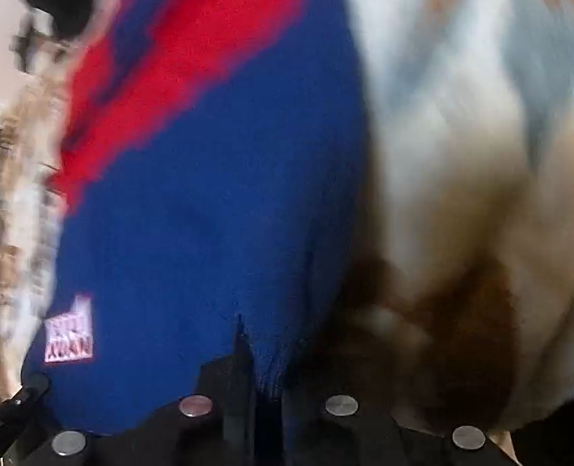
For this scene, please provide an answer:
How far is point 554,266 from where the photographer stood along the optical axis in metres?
0.09

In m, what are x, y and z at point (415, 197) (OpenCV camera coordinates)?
(0.041, -0.011, 0.126)

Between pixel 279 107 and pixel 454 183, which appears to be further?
pixel 279 107

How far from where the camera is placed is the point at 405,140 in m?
0.13

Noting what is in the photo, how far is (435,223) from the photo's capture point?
0.12 meters

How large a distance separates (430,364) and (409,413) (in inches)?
0.85

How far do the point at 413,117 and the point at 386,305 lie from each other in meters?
0.06

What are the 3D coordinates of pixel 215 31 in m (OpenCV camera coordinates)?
(-0.043, -0.124, 0.228)

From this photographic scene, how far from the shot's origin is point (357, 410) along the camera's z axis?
0.278ft

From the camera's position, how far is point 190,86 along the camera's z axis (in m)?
0.24

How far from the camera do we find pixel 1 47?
1.00 metres

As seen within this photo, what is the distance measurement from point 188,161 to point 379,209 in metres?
0.12

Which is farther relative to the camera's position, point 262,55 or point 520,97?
point 262,55

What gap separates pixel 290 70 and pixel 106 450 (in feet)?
0.53

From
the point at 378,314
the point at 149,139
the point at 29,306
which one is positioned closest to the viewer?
the point at 378,314

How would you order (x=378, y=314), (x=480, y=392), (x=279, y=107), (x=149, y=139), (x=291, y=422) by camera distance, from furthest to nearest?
(x=149, y=139), (x=279, y=107), (x=378, y=314), (x=480, y=392), (x=291, y=422)

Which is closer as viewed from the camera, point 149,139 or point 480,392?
point 480,392

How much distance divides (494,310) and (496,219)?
2.6cm

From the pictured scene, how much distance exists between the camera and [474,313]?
110mm

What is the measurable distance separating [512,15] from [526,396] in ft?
0.39

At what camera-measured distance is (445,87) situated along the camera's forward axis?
12.1 cm

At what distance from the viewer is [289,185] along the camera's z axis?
15.7 centimetres

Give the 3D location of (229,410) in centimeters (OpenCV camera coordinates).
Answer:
(-1.3, 4.1, 8.7)
